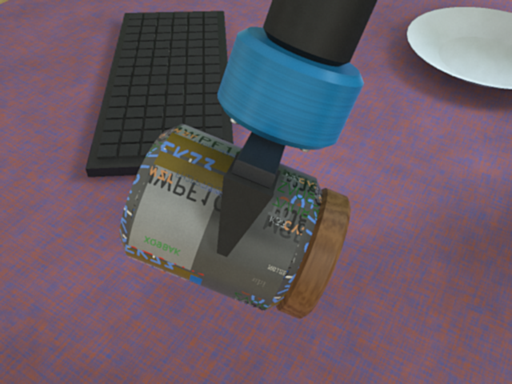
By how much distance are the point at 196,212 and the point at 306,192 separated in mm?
51

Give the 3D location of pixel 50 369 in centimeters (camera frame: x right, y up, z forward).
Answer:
(-13.0, -11.2, 31.2)

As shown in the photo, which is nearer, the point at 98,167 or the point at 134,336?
the point at 134,336

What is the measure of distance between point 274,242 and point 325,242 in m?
0.023

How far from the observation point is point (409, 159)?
46.0 cm

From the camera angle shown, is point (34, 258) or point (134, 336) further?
point (34, 258)

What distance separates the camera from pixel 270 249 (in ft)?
0.711

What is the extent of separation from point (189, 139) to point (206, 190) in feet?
0.094

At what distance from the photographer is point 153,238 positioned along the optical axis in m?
0.221

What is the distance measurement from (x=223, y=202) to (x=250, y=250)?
1.59 inches

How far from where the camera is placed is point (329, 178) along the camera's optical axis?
44.0cm

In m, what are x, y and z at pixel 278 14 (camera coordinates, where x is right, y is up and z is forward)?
(0.009, 0.070, 0.195)

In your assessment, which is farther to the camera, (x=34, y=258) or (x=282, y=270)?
(x=34, y=258)

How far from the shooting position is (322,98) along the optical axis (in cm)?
19.3

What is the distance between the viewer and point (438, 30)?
0.620 metres

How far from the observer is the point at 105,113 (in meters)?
0.483

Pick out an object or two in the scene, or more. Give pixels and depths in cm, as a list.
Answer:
- jar [189, 225]: 21.7 cm

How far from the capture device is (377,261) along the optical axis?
376mm
